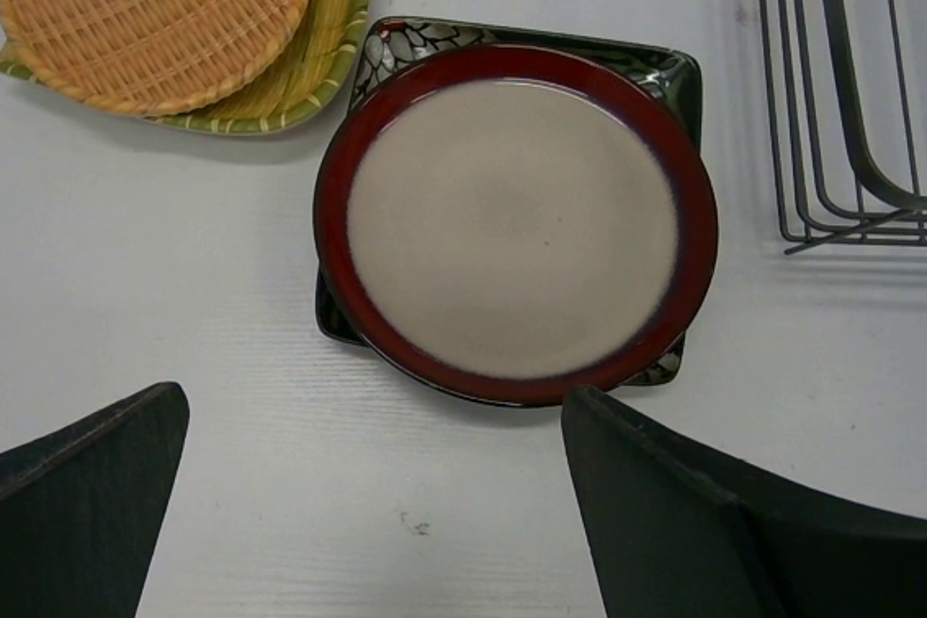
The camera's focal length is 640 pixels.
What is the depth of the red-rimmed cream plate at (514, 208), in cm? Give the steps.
True span ≈ 20.1 cm
Opposite edges: (314, 224), (716, 224)
Span in the image = 716 - 314 = 402 px
Distance = focal length × true span / span in the image = 640 × 20.1 / 402 = 32.0 cm
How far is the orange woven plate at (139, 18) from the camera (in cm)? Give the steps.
True span ≈ 16.8 cm
Opposite edges: (0, 18), (301, 18)
Span in the image = 301 - 0 = 301 px
Distance = focal length × true span / span in the image = 640 × 16.8 / 301 = 35.7 cm
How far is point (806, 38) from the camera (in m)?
0.36
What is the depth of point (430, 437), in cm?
34.2
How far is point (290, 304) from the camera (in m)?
0.36
